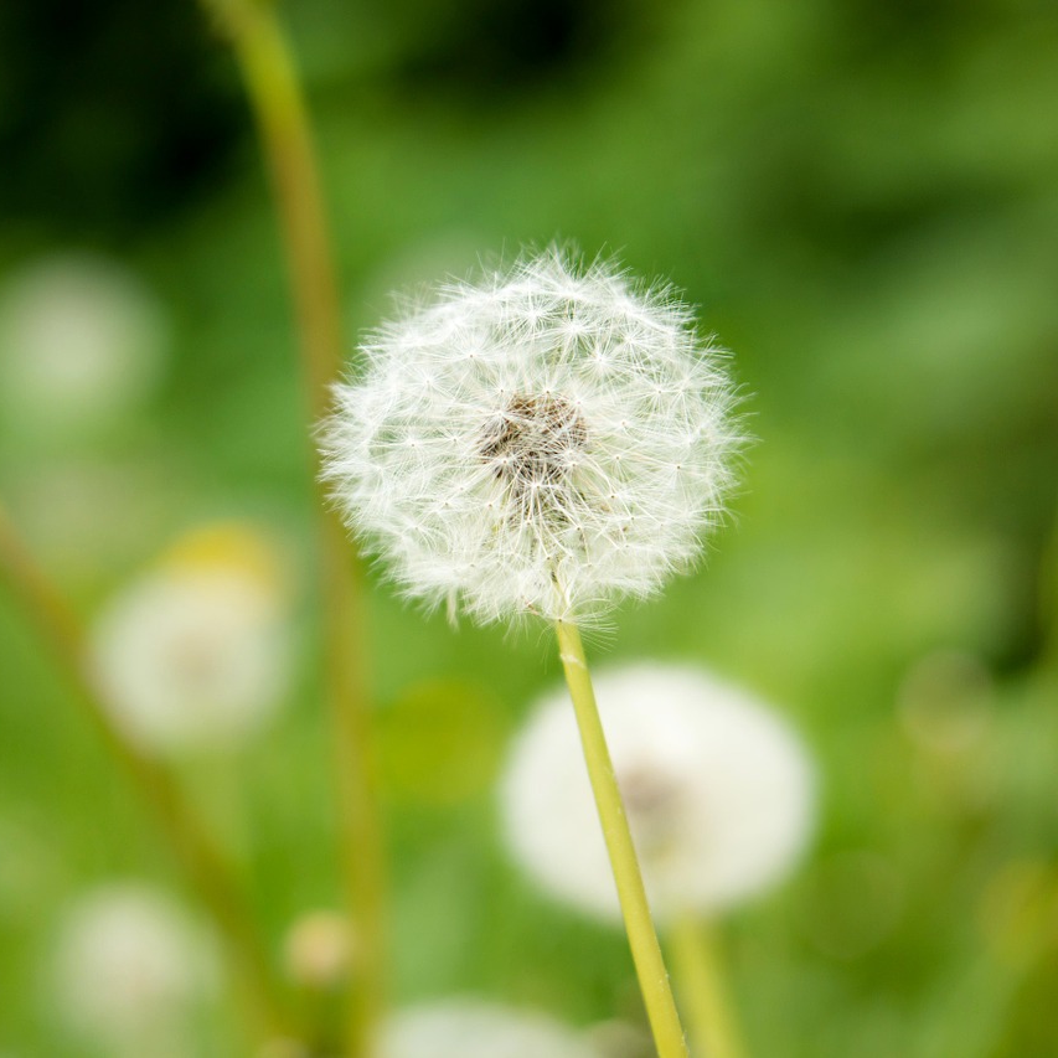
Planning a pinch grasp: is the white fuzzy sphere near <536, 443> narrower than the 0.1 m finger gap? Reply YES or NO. YES
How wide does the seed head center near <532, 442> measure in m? 0.011
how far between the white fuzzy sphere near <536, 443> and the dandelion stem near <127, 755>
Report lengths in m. 0.119
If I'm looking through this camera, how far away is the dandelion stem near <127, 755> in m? 0.351
